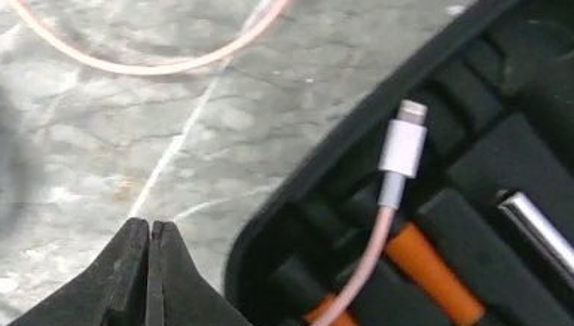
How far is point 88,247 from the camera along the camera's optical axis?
0.691 feet

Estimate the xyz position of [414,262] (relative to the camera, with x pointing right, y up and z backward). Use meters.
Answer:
(0.034, -0.027, -0.186)

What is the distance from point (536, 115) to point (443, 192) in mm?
38

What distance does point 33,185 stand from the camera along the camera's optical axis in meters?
0.208

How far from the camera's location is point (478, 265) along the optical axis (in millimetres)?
188

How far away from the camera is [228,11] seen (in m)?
0.204

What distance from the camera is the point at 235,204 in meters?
0.211

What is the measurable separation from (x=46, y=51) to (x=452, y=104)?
0.128 meters

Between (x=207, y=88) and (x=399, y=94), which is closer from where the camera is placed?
(x=399, y=94)

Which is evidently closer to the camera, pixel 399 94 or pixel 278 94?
pixel 399 94

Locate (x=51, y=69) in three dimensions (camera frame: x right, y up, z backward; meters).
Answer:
(-0.078, 0.031, -0.204)

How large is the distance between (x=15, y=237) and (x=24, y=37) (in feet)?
0.223

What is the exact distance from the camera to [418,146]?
18.2 centimetres

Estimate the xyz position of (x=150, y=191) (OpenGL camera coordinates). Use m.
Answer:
(-0.045, -0.009, -0.209)

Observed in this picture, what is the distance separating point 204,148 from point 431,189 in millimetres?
70

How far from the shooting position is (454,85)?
19.8 centimetres

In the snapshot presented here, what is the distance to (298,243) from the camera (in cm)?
19.0

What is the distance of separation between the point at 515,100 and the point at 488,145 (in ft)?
0.059

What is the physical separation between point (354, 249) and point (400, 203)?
0.019 meters

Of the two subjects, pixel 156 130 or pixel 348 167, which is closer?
pixel 348 167

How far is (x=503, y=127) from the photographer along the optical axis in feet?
0.638
